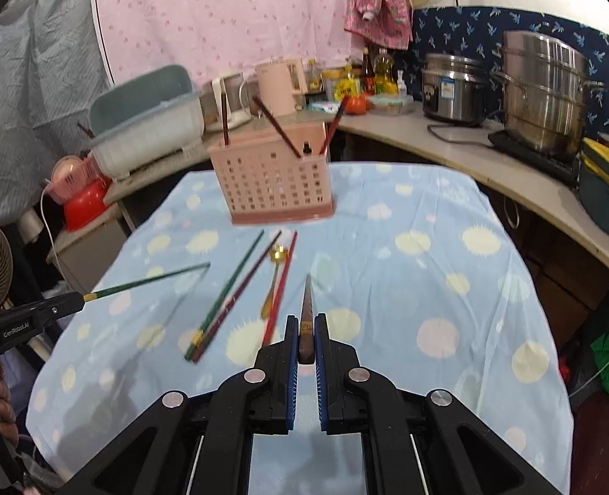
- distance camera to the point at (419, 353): 9.0 inches
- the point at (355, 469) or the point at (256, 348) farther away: The point at (256, 348)
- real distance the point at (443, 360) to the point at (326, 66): 53.4 inches
